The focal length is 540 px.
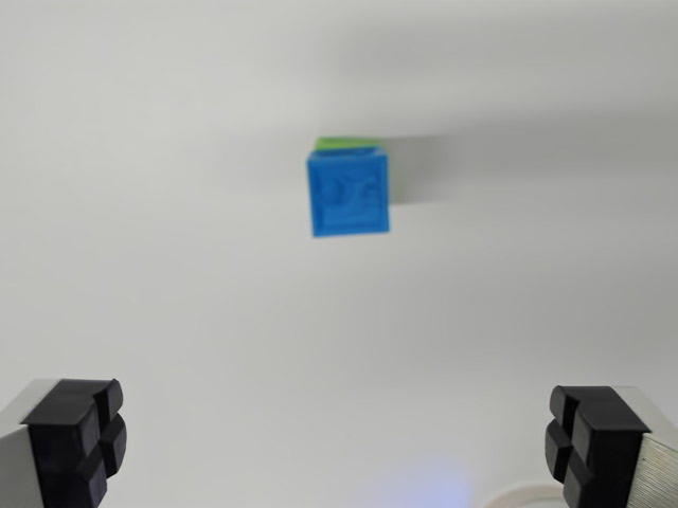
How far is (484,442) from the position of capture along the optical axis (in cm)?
53.6

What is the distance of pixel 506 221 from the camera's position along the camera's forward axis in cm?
47.1

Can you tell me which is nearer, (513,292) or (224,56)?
(224,56)

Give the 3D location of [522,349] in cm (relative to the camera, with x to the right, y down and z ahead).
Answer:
(16.5, 8.9, 50.6)

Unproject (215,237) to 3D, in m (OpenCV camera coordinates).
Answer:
(-0.117, -0.016, 0.478)

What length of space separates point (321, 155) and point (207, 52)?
0.462ft

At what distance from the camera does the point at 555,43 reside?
429mm

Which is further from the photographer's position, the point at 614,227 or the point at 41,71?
the point at 614,227

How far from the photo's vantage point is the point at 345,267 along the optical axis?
48.4cm

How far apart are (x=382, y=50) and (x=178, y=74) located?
0.167m

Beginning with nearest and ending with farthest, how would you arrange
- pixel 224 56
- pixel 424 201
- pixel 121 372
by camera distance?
pixel 224 56 → pixel 424 201 → pixel 121 372

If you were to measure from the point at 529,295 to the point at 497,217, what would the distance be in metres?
0.081

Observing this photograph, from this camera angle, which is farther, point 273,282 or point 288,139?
point 273,282

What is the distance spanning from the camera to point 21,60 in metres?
0.436

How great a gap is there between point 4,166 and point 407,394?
41.3 centimetres

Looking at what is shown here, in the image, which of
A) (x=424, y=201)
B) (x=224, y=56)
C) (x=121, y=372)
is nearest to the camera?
(x=224, y=56)

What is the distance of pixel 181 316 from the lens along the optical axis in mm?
499

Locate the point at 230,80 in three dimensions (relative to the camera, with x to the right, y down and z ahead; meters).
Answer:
(-0.095, -0.143, 0.439)

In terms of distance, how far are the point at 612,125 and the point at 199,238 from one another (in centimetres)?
36.4

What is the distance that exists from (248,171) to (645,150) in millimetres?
335

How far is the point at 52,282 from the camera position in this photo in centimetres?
49.0

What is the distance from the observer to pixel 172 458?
543 millimetres

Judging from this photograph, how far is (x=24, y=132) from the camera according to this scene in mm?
452
